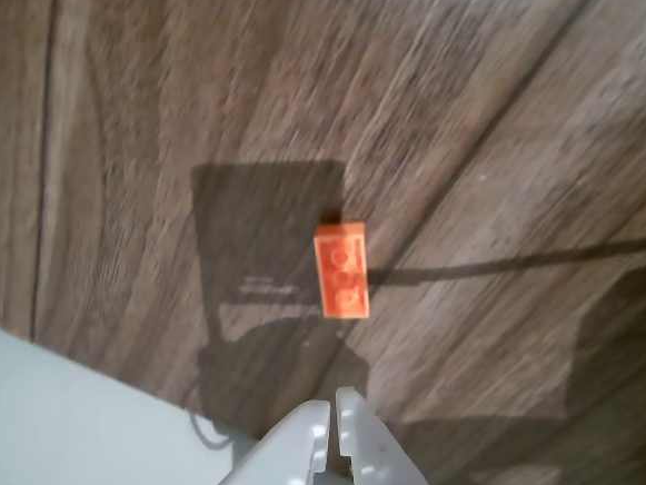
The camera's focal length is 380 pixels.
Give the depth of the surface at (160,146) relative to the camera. 143 millimetres
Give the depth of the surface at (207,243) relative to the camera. 157 millimetres
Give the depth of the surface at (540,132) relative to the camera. 124 millimetres
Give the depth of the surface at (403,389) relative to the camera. 174 millimetres
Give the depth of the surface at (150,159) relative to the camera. 146 millimetres
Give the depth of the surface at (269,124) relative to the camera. 134 millimetres
